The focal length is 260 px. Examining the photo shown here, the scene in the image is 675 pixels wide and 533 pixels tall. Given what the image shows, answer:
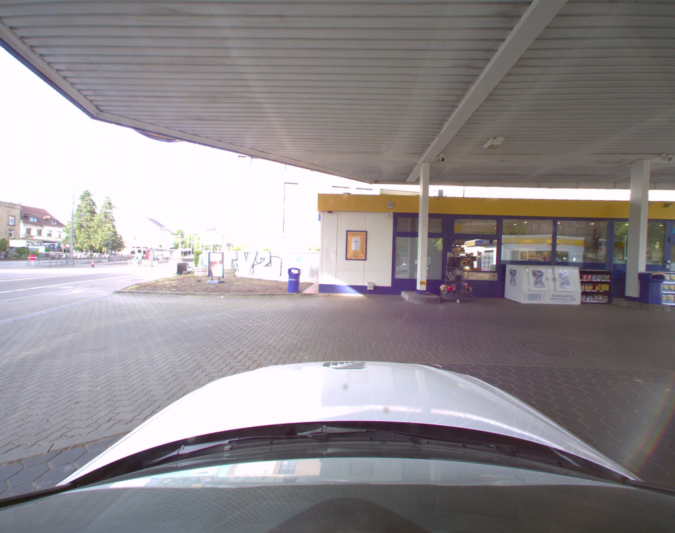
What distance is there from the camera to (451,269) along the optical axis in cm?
853

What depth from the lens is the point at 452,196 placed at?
9.04 m

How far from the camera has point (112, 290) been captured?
1237cm

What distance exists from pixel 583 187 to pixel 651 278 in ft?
14.3

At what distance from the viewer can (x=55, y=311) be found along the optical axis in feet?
26.1

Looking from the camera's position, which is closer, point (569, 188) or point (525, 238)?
point (569, 188)

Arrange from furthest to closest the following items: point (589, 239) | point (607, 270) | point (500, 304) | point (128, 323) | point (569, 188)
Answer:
point (589, 239), point (569, 188), point (607, 270), point (500, 304), point (128, 323)

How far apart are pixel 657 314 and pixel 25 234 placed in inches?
3999

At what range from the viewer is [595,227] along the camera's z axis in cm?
1105

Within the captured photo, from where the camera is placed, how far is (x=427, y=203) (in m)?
8.31

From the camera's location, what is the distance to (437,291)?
30.4 feet

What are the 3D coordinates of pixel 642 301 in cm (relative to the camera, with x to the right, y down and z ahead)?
(929, 103, 783)

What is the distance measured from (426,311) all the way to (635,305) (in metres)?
6.68

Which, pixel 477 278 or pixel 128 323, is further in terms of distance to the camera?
pixel 477 278

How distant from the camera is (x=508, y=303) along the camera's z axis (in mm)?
8229

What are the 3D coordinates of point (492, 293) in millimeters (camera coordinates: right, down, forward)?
(5501, 956, 9178)

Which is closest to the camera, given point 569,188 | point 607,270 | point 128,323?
point 128,323

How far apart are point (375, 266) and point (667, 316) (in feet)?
26.0

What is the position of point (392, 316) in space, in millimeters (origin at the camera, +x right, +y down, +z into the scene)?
(1368, 1217, 6478)

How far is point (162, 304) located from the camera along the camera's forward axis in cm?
867

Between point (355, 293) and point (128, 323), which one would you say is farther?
point (355, 293)

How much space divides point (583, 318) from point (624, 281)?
3.94 metres

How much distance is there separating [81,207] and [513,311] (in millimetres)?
88125
